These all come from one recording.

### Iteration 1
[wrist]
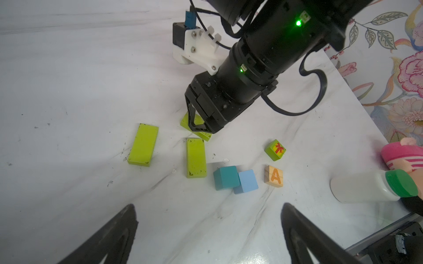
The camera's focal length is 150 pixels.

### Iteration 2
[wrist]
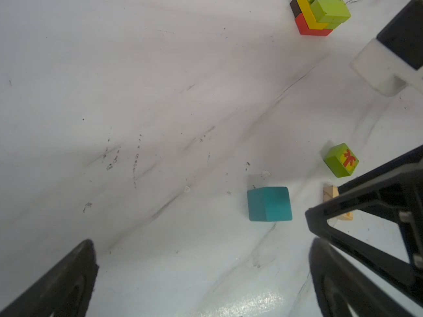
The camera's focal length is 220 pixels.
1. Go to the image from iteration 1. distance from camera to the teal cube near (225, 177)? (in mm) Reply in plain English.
The camera sees the teal cube near (225, 177) at a depth of 229 mm.
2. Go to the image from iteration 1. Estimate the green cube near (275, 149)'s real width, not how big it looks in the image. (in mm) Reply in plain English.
The green cube near (275, 149) measures 34 mm across.
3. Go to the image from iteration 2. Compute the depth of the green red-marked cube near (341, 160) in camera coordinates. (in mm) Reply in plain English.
From the lens, the green red-marked cube near (341, 160) is about 271 mm away.
